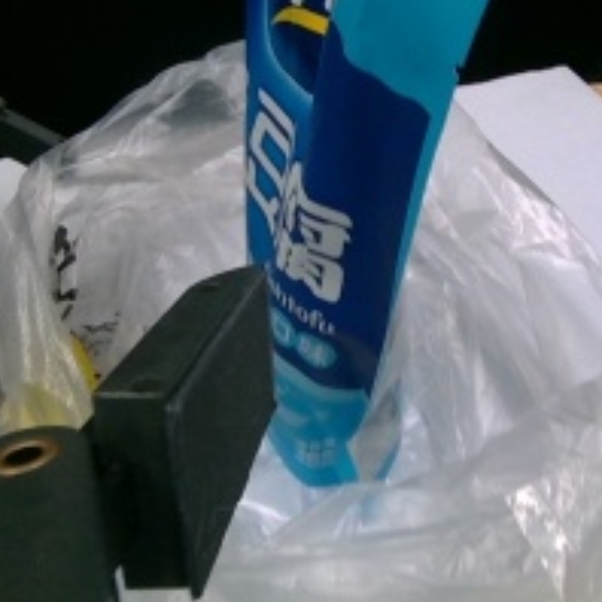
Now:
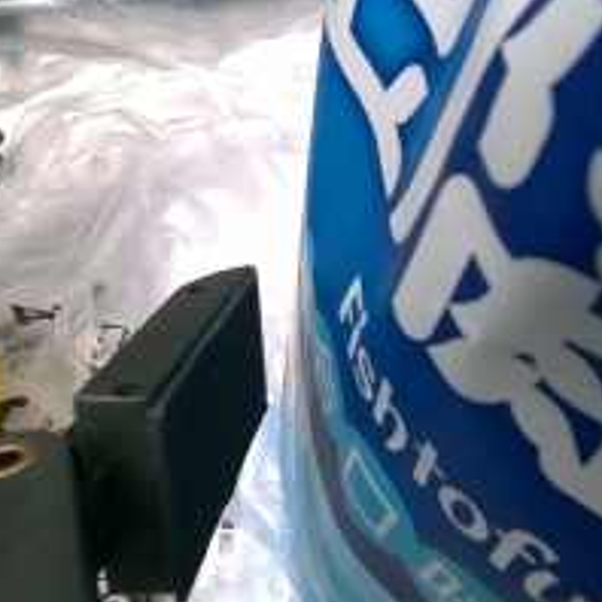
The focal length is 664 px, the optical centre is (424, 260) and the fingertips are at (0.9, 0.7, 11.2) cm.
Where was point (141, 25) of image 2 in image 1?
[147, 162]
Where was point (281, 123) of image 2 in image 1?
[217, 199]
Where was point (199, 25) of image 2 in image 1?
[176, 158]
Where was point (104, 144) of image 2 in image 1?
[117, 227]
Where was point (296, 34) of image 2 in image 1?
[227, 154]
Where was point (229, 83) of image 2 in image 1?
[189, 183]
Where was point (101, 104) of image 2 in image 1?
[114, 205]
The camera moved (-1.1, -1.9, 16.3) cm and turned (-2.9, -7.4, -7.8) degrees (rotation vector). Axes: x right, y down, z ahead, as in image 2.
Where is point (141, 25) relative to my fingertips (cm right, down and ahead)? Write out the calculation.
Match in image 1: (147, 162)
Lens distortion: small
With the camera's turn undone = (147, 162) rotated by (2.9, 7.4, 7.8) degrees = (258, 102)
Disparity in x = 258 - 141 = 117 px
Pixels from centre = 258 - 424 = -166 px
Depth = (focal length · move right - pixels from centre · move ahead) / disparity = (664 · (-1.1) - (-166) · 16.3) / 117 = (-730.4 - (-2705.8)) / 117 = 1975.4 / 117 = 16.9 cm
Right of the camera = (x - centre x) · depth / focal length = (141 - 424) · 16.9 / 664 = -7.2 cm
Down from the camera = (y - centre y) · depth / focal length = (25 - 260) · 16.9 / 664 = -6.0 cm
Offset = (right, down, depth) - fingertips = (-7.2, -6.0, 16.9) - (0.9, 0.7, 11.2) = (-8.1, -6.7, 5.7) cm
Between the fingers? no
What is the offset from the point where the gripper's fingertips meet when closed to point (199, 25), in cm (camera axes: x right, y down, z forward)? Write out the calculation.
Match in image 1: (176, 158)
Lens distortion: small
With the camera's turn undone = (176, 158) rotated by (2.9, 7.4, 7.8) degrees = (285, 102)
Disparity in x = 285 - 199 = 86 px
Pixels from centre = 285 - 424 = -139 px
Depth = (focal length · move right - pixels from centre · move ahead) / disparity = (664 · (-1.1) - (-139) · 16.3) / 86 = (-730.4 - (-2265.7)) / 86 = 1535.3 / 86 = 17.9 cm
Right of the camera = (x - centre x) · depth / focal length = (199 - 424) · 17.9 / 664 = -6.1 cm
Down from the camera = (y - centre y) · depth / focal length = (25 - 260) · 17.9 / 664 = -6.3 cm
Offset = (right, down, depth) - fingertips = (-6.1, -6.3, 17.9) - (0.9, 0.7, 11.2) = (-7.0, -7.0, 6.7) cm
Between the fingers? no
